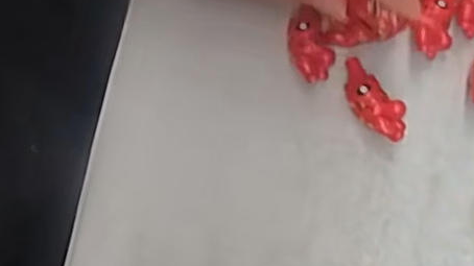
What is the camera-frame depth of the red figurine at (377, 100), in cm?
30.5
